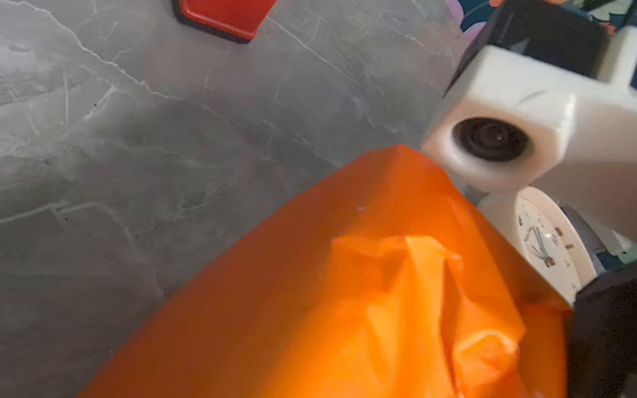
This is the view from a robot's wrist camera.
Q: If I'm looking through this camera, how far away is the spot at 156,244?
[A] 0.226 metres [B] 0.055 metres [C] 0.111 metres [D] 0.027 metres
A: A
Q: If I'm looking through this camera, how far away is the paper at pixel 231,396?
[A] 0.093 metres [B] 0.137 metres
A: A
Q: If I'm looking through this camera, how far away is the spot at 84,161?
[A] 0.345 metres [B] 0.906 metres [C] 0.213 metres [D] 0.559 metres
A: C
Q: If I'm looking through this camera, how far away is the spot at 526,66?
[A] 0.155 metres [B] 0.430 metres [C] 0.258 metres
A: A
Q: If I'm looking through this camera, how far away is the spot at 256,14?
[A] 0.316 metres [B] 0.188 metres [C] 0.112 metres [D] 0.530 metres
A: A
